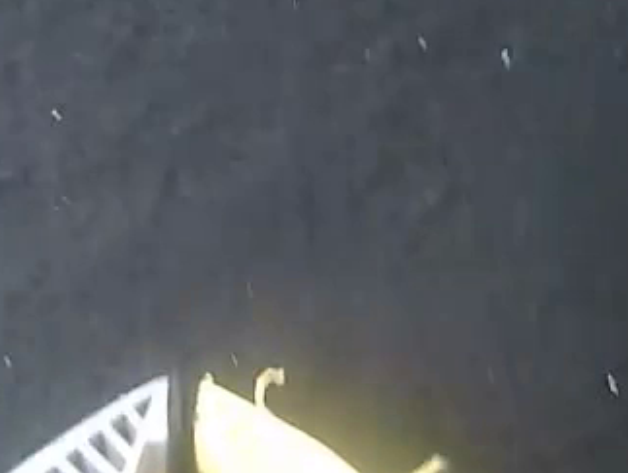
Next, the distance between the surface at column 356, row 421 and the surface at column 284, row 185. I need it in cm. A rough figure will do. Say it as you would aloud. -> Five centimetres
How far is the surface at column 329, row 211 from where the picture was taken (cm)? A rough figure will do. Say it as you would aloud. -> Sixteen centimetres
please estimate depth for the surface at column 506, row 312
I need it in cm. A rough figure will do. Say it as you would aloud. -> Sixteen centimetres
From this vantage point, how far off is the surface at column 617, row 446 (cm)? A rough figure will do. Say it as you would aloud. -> Fifteen centimetres
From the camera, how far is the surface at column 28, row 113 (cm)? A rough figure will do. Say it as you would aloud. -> Seventeen centimetres
